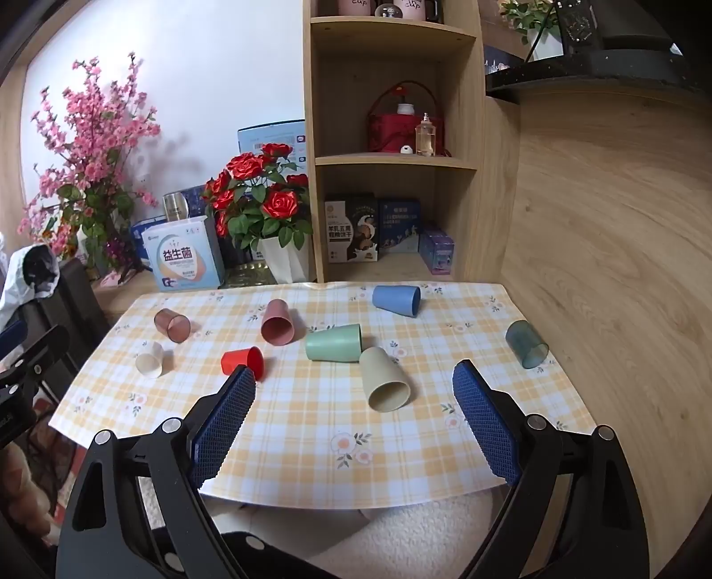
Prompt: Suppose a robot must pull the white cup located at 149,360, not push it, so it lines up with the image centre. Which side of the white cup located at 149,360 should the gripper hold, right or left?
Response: right

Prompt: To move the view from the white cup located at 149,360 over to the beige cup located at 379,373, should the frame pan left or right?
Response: right

